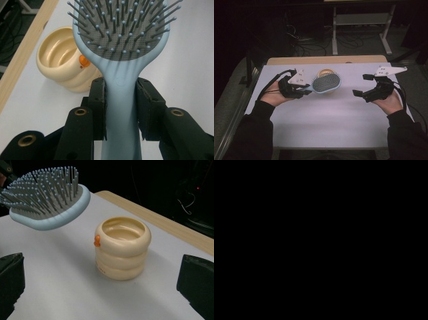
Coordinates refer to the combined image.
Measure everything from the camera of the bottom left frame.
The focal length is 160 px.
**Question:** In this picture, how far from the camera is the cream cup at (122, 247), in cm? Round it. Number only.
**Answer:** 26

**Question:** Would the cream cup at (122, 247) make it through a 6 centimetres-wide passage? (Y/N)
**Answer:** N

